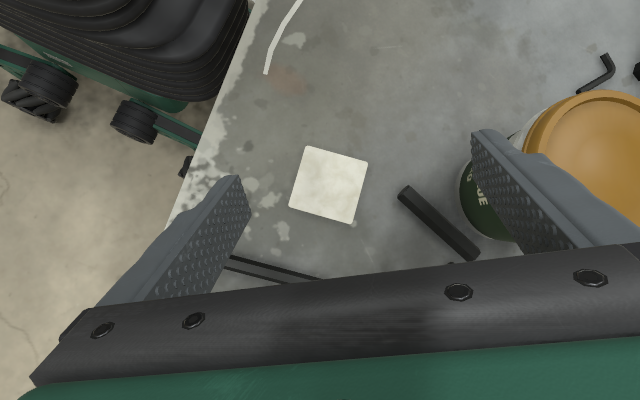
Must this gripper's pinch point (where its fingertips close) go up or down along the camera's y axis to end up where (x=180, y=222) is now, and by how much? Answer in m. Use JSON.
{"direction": "down", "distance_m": 0.020}

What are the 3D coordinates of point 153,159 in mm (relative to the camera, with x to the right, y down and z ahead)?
(-456, -111, 1038)

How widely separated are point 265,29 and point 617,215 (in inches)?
14.50

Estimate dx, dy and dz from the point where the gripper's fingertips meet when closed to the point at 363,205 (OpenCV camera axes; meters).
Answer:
(0.028, 0.017, 0.198)

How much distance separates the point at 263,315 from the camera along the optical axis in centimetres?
7.2

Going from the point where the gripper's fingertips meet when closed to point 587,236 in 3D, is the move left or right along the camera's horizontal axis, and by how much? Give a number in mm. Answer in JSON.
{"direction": "right", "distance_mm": 46}

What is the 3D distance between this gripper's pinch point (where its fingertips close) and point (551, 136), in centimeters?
16.7

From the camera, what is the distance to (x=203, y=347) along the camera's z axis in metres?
0.067

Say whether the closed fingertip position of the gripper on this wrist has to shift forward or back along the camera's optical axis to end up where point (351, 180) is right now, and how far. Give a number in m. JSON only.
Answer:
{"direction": "forward", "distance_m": 0.196}

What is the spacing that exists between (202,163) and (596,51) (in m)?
0.459

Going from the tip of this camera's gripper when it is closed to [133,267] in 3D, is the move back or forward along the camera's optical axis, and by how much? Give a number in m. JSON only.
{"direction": "back", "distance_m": 0.061}

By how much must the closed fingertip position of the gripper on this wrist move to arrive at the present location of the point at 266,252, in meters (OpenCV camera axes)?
(-0.068, 0.062, 0.181)

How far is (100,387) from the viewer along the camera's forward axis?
6.3 cm

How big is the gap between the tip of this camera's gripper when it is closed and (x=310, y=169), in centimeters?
19.4

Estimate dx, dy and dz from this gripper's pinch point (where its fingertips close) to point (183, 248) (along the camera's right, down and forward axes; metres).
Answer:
(-0.063, 0.028, -0.054)

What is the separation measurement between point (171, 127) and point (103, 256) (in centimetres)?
43.8

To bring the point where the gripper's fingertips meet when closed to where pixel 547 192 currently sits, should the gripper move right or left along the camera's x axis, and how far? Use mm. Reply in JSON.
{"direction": "right", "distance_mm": 49}

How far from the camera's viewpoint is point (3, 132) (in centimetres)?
99.5

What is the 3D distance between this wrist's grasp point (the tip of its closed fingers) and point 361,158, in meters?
0.207

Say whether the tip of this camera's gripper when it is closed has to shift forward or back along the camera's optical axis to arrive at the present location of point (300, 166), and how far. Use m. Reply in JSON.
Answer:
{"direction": "forward", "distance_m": 0.191}
